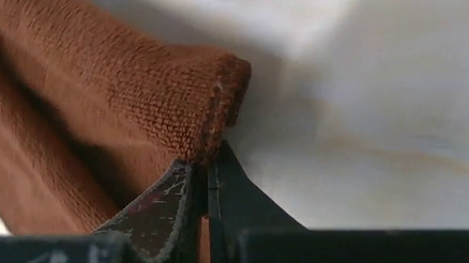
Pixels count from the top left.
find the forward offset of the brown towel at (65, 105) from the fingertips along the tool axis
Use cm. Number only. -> 2.5
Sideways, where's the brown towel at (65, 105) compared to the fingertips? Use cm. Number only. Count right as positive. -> -5.4
